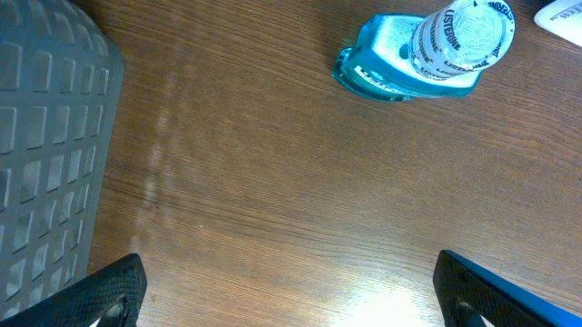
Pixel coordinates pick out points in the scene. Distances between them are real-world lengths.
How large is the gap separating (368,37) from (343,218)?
20.1 cm

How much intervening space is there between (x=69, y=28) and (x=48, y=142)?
0.262 ft

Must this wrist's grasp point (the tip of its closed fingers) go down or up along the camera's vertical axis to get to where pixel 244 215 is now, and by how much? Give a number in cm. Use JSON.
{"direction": "down", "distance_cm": 2.3}

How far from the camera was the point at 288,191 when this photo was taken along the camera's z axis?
316 mm

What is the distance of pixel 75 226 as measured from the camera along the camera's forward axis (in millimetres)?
270

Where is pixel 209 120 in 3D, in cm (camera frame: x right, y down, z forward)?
(-8.5, -4.5, 30.4)

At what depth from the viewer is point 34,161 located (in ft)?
0.62

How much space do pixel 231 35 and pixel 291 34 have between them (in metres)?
0.06

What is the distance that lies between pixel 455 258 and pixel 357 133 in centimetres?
22.9

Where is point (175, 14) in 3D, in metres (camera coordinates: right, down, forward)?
(-0.114, -0.147, 0.287)

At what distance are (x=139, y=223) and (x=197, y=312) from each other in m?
0.12

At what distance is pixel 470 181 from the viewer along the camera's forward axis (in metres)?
0.31

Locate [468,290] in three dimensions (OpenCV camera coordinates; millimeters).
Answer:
(47, 34, 78)

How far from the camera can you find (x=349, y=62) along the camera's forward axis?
8.44 inches

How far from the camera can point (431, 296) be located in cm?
33.6

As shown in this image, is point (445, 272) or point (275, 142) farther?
point (275, 142)

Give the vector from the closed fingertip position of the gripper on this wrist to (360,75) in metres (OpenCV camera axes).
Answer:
(0.052, -0.099, 0.122)

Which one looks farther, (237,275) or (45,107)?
(237,275)

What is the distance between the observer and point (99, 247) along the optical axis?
32.8 cm

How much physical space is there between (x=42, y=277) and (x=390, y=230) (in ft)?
1.05

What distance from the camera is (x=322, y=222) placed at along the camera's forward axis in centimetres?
32.2

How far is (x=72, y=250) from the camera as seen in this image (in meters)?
0.27

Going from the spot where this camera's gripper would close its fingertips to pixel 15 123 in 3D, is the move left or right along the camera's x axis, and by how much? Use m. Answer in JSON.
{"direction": "left", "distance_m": 0.159}

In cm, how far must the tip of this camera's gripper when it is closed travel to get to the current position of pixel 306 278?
25.7

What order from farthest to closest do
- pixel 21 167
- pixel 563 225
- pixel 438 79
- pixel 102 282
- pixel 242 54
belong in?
pixel 563 225 → pixel 242 54 → pixel 21 167 → pixel 438 79 → pixel 102 282

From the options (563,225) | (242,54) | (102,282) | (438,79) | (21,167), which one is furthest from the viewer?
(563,225)

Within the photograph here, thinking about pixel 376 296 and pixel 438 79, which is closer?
pixel 438 79
